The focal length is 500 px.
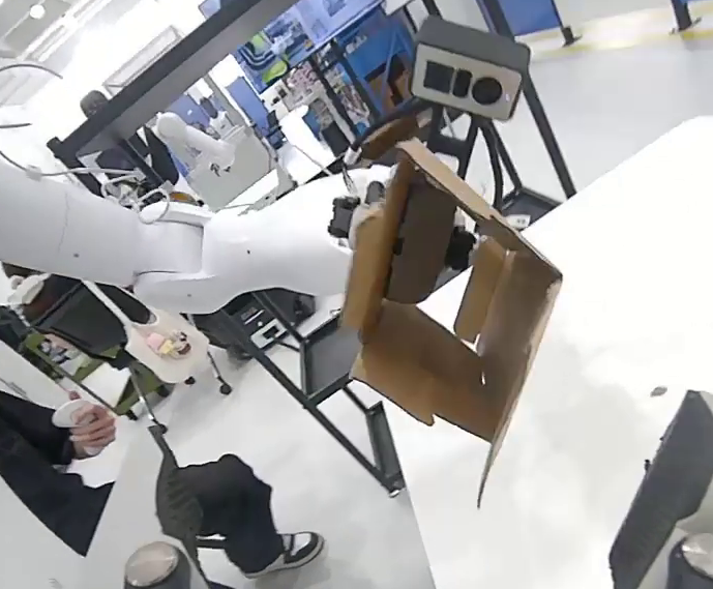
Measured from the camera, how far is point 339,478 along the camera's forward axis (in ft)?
4.818

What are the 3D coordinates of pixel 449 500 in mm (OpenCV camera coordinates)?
(76, 190, 425)

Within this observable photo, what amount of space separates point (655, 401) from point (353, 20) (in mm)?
4320

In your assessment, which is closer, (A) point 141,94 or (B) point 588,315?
(B) point 588,315

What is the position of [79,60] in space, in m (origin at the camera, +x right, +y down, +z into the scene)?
(-2.607, -2.131, 5.327)

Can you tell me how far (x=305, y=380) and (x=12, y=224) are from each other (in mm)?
775

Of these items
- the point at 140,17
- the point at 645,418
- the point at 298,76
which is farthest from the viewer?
the point at 140,17

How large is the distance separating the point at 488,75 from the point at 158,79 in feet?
2.450

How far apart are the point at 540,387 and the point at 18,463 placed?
86.1 cm

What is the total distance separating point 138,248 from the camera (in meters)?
0.554

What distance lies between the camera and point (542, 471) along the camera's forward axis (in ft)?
1.281

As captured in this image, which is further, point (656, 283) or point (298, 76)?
point (298, 76)

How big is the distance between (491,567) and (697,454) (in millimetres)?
331

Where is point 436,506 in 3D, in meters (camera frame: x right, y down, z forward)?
(0.064, 0.196, 0.427)

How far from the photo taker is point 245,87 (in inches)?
171.58

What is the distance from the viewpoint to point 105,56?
5361 mm

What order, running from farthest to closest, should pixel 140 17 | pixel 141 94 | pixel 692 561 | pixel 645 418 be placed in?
pixel 140 17
pixel 141 94
pixel 645 418
pixel 692 561

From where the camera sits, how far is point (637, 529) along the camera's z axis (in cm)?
8.0

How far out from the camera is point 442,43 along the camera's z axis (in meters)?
0.308

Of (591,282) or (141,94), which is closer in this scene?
(591,282)

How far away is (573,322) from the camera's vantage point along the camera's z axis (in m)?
0.521

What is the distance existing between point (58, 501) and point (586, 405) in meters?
0.897

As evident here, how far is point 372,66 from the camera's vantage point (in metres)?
4.160
